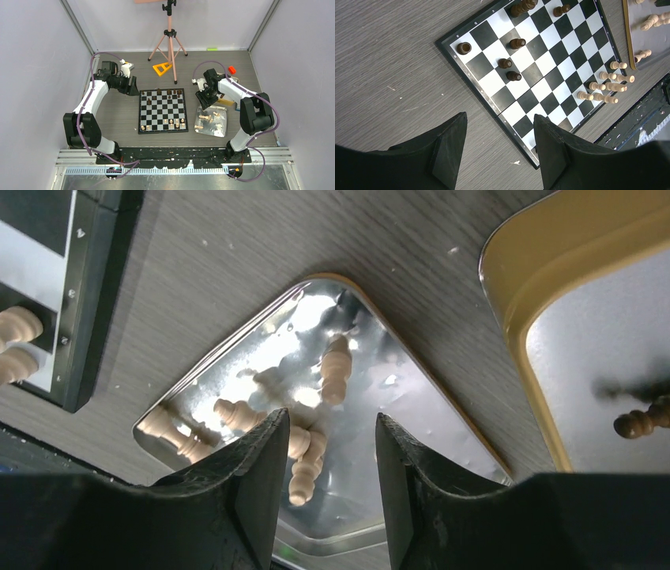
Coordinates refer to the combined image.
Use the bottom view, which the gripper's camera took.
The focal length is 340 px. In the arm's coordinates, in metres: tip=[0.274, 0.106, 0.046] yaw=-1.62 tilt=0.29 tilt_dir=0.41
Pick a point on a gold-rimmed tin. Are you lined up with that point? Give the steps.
Gold-rimmed tin: pixel (513, 308)
Going straight down, the gripper lands at: (333, 403)
Offset right in the picture ≈ 0.054 m
Offset up in the picture ≈ 0.063 m
Picture right, in the arm's axes = (cos(yaw), sin(yaw)) = (cos(-1.62), sin(-1.62)) = (-0.049, -0.999)
Picture up, in the arm's axes = (-sin(yaw), cos(yaw)) = (0.999, -0.049)
Move = offset right × picture right + offset up × picture up = 0.054 × (-0.049, -0.999) + 0.063 × (0.999, -0.049) = (0.060, -0.057) m
Target = tip + move = (0.274, 0.106) + (0.060, -0.057) = (0.334, 0.049) m
Length of the move = √(0.060² + (-0.057)²) = 0.083 m
Lined up (within 0.02 m)? 0.083 ≥ 0.02, so no
